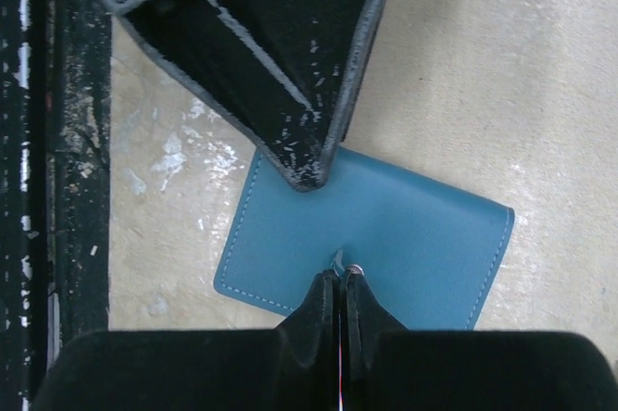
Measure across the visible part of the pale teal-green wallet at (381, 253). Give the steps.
Physical size ≈ 10.7 cm
Endpoints: (238, 207), (488, 288)
Size in the image = √((488 - 238)² + (288 - 207)²) = 263 px
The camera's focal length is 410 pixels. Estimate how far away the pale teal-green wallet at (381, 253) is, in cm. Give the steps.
Depth = focal length · physical size / size in the image = 410 · 10.7 / 263 = 16.7 cm
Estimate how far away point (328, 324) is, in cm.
9.0
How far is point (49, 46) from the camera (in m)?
0.19
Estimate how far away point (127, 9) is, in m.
0.09
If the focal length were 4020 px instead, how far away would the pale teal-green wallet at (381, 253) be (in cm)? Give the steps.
Depth = focal length · physical size / size in the image = 4020 · 10.7 / 263 = 163.6 cm
